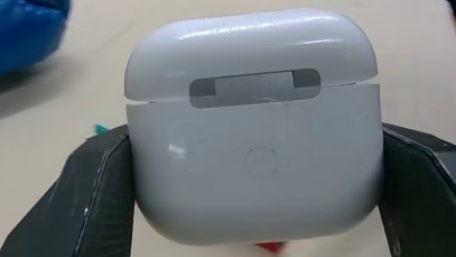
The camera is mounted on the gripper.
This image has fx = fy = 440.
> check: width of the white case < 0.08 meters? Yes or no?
yes
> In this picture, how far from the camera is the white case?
approximately 0.086 meters
